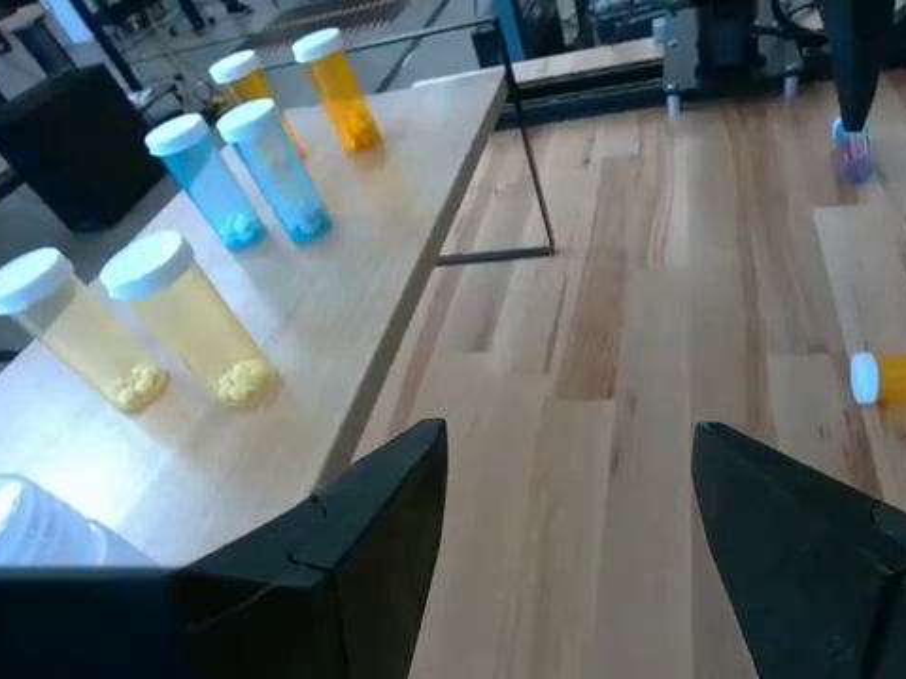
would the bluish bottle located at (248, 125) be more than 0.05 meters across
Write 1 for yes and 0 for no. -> 0
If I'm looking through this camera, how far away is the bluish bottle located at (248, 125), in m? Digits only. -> 0.259
